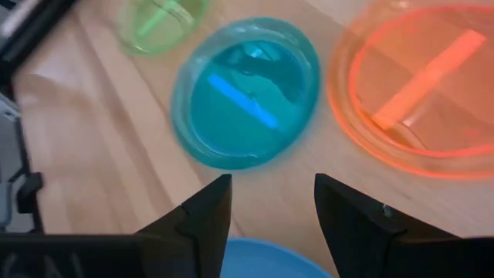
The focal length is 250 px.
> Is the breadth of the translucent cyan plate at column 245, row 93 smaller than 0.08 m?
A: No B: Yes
A
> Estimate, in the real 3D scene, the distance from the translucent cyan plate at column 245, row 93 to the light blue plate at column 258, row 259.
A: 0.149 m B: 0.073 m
A
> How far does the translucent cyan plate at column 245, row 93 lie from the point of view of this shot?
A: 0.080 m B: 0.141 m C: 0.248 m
C
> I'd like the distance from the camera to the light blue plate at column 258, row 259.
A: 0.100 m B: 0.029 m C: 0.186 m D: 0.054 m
C
